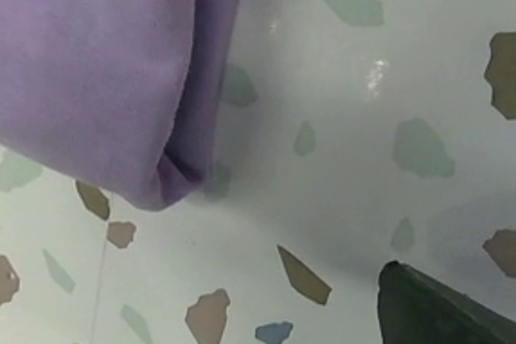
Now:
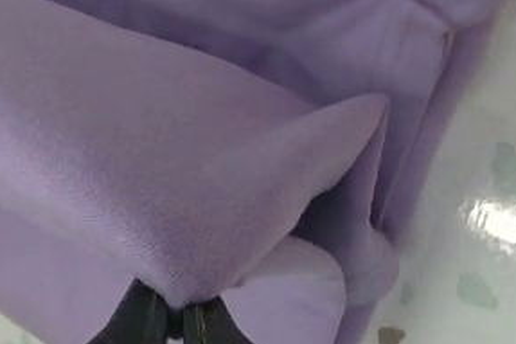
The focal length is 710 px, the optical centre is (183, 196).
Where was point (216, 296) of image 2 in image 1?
on the gripper
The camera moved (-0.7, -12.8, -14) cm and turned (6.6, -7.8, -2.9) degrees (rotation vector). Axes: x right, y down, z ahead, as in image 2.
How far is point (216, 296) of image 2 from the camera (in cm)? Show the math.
Match in image 1: it moves with the camera, so can't triangulate
Depth by eye ≈ 12.3 cm
